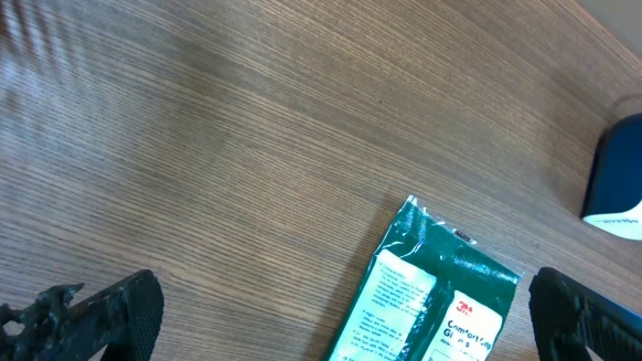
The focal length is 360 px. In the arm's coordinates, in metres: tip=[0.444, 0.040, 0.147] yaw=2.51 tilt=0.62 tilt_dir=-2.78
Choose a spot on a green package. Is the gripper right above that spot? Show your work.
Green package: at (431, 301)
Going straight down, the gripper lands at: (260, 224)
Gap right in the picture ≈ 0.129 m
Gap up in the picture ≈ -0.061 m
Picture right, in the arm's axes = (cos(yaw), sin(yaw)) = (cos(2.51), sin(2.51)) = (-0.807, 0.590)
Picture up, in the arm's axes = (-sin(yaw), cos(yaw)) = (-0.590, -0.807)
Move = gap right × picture right + gap up × picture up = 0.129 × (-0.807, 0.590) + (-0.061) × (-0.590, -0.807) = (-0.068, 0.125) m
Goal = tip + move = (0.444, 0.040) + (-0.068, 0.125) = (0.376, 0.165) m
Length of the move = √((-0.068)² + 0.125²) = 0.142 m
Lined up (within 0.02 m)? 0.142 ≥ 0.02, so no
